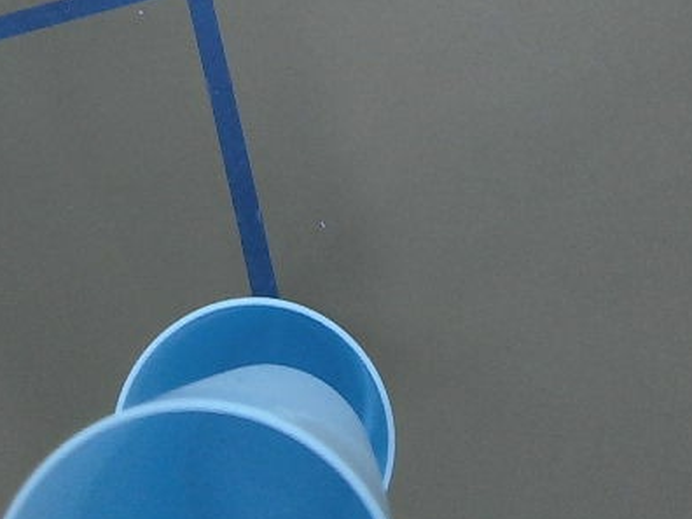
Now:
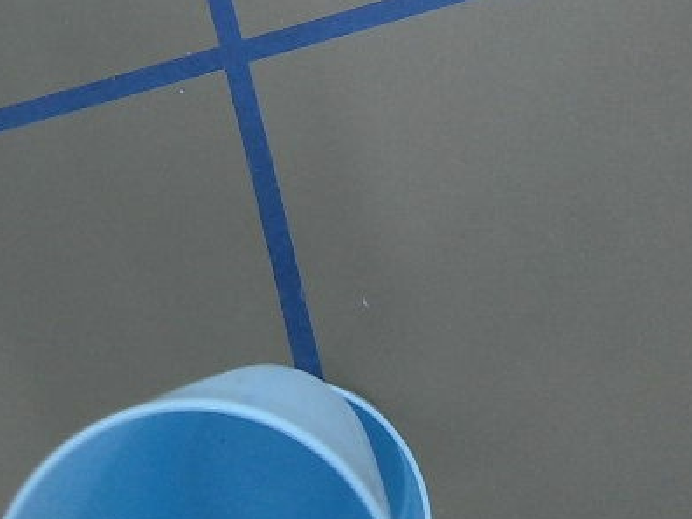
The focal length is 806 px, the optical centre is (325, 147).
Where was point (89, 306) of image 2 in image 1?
[45, 227]
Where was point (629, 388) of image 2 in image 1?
[584, 308]
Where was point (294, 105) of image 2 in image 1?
[254, 26]
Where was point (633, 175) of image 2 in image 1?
[592, 98]
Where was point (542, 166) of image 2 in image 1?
[502, 89]
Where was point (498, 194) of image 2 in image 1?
[458, 117]
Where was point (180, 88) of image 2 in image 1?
[139, 8]
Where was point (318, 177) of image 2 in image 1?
[278, 98]
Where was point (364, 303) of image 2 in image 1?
[322, 223]
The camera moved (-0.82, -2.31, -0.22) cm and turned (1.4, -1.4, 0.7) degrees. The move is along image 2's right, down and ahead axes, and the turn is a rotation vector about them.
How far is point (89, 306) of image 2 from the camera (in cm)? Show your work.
Match in image 1: (45, 227)
Lens distortion: small
With the camera's turn undone = (45, 227) rotated by (-1.4, 1.4, -0.7) degrees = (67, 249)
Shift in y = 249 - 306 = -57 px
Pixels from centre = 249 - 147 = 102 px
Depth = (focal length · move down - pixels from centre · move ahead) / shift = (806 · (-2.31) - 102 · (-0.22)) / (-57) = (-1861.86 - (-22.44)) / (-57) = -1839.42 / (-57) = 32.3 cm
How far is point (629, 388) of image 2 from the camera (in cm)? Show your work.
Match in image 1: (584, 308)
Lens distortion: small
With the camera's turn undone = (584, 308) rotated by (-1.4, 1.4, -0.7) degrees = (609, 327)
Shift in y = 327 - 388 = -61 px
Pixels from centre = 327 - 147 = 180 px
Depth = (focal length · move down - pixels from centre · move ahead) / shift = (806 · (-2.31) - 180 · (-0.22)) / (-61) = (-1861.86 - (-39.6)) / (-61) = -1822.26 / (-61) = 29.9 cm
